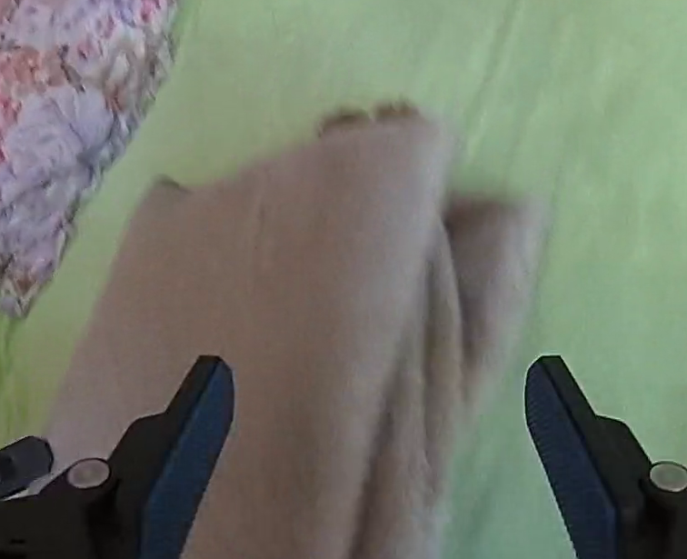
Which of the point at (489, 439) and the point at (592, 58) is at the greater distance from the camera? Answer: the point at (592, 58)
What depth would a depth sensor at the camera report for the point at (637, 159)? Answer: 17.8 cm
Depth check: is the point at (529, 289) in front of the point at (8, 154) from the camera's point of view? (yes/no) Answer: yes
